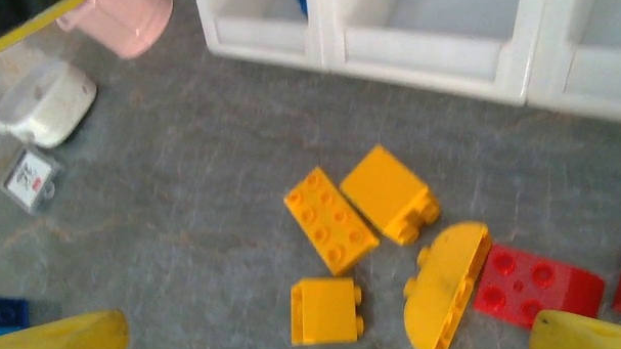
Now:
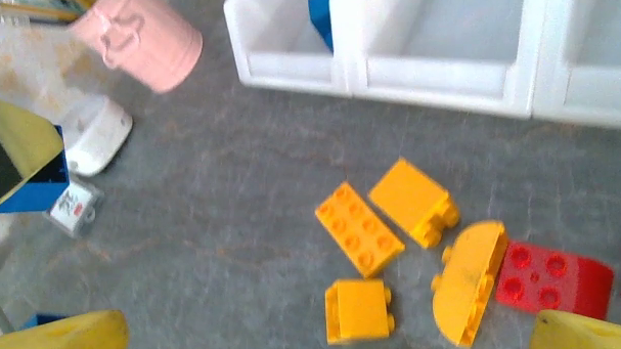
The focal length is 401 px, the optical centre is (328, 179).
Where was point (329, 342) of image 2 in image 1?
[293, 343]
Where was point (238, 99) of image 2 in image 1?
[209, 69]
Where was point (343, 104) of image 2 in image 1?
[320, 80]
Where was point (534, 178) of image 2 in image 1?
[524, 172]
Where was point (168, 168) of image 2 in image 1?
[132, 142]
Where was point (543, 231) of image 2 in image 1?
[530, 233]
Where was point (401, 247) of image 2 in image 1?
[375, 242]
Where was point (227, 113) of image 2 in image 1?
[196, 84]
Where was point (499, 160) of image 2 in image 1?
[487, 150]
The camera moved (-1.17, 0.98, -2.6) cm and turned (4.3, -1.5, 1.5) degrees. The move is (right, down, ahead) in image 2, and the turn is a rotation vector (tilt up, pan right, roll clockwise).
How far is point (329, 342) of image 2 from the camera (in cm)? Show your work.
Same point in image 1: (293, 343)
Lens distortion: small
With the camera's turn undone = (293, 343) rotated by (-4.3, 1.5, -1.5) degrees = (307, 380)
Disparity in y = 380 − 342 = 38 px
Pixels from centre = 380 − 179 = 201 px
Depth = (focal length × move down − pixels from centre × move ahead) ÷ disparity = (401 × 0.98 − 201 × (-2.6)) ÷ 38 = (392.98 − (-522.6)) ÷ 38 = 915.58 ÷ 38 = 24.1 cm
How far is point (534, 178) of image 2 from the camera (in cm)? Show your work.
Same point in image 1: (524, 172)
Lens distortion: small
With the camera's turn undone = (524, 172) rotated by (-4.3, 1.5, -1.5) degrees = (538, 197)
Disparity in y = 197 − 178 = 19 px
Pixels from centre = 197 − 179 = 18 px
Depth = (focal length × move down − pixels from centre × move ahead) ÷ disparity = (401 × 0.98 − 18 × (-2.6)) ÷ 19 = (392.98 − (-46.8)) ÷ 19 = 439.78 ÷ 19 = 23.1 cm
